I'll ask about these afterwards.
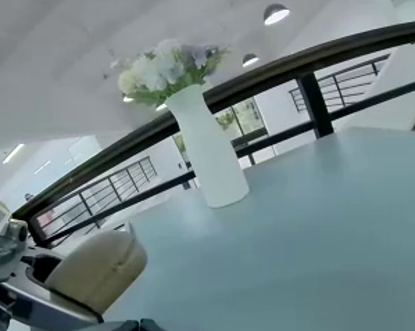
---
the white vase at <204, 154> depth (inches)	17
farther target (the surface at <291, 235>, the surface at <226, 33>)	surface at <226, 33>
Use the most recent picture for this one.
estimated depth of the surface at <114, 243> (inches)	6
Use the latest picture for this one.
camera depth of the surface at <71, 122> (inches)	152
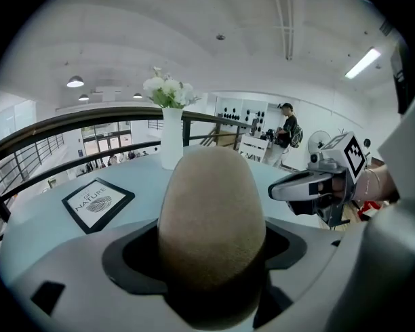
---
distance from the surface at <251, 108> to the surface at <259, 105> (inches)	15
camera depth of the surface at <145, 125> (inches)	206
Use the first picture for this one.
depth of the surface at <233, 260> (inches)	10
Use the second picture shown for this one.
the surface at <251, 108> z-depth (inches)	159
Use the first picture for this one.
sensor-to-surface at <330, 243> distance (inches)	8
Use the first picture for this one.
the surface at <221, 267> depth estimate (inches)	9
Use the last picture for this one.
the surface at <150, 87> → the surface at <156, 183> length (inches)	12
